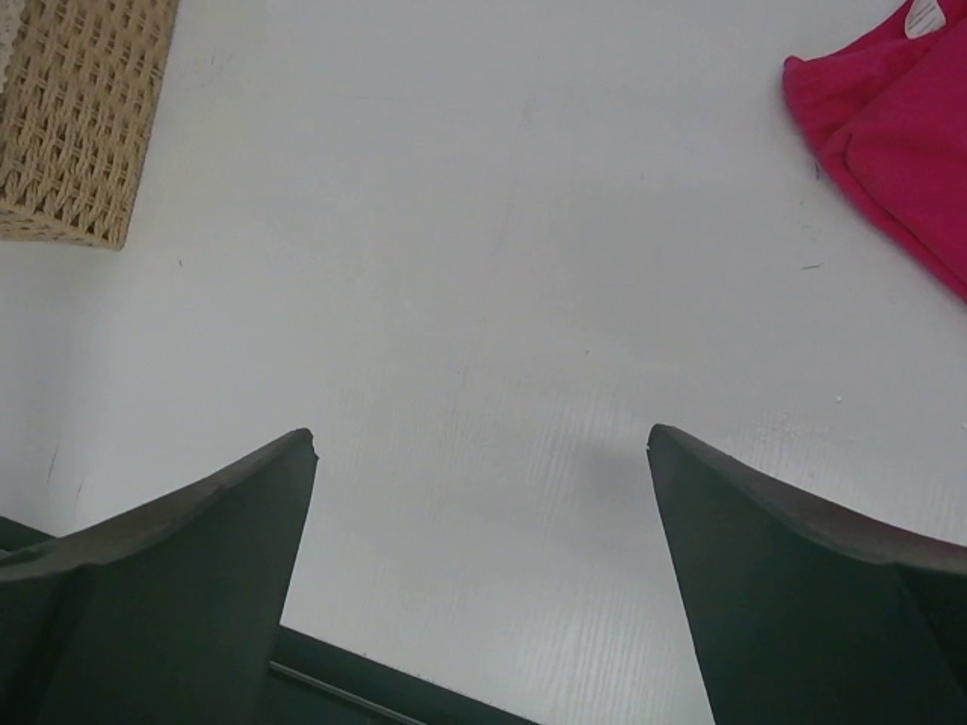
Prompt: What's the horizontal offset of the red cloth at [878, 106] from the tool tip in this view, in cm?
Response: 24.9 centimetres right

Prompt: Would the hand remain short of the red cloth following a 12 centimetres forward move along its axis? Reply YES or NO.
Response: YES

